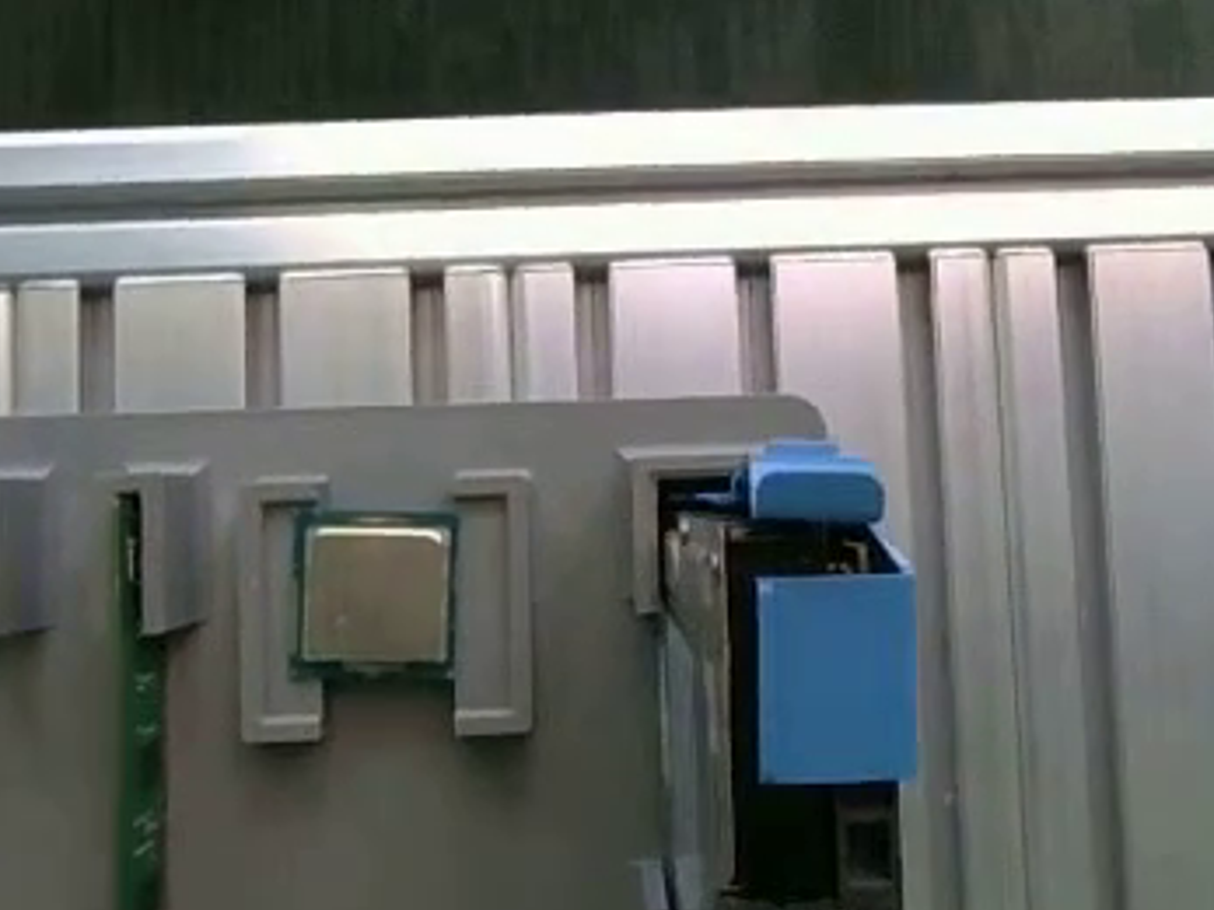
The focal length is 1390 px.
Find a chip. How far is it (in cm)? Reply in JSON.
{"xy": [372, 600], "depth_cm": 30.6}
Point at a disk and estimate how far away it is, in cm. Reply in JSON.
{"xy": [781, 631], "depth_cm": 17.3}
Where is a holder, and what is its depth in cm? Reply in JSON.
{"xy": [491, 666], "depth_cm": 31.1}
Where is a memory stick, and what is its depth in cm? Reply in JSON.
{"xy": [138, 810], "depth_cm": 29.5}
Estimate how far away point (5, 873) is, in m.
0.310
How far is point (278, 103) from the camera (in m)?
1.131
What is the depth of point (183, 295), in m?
0.329
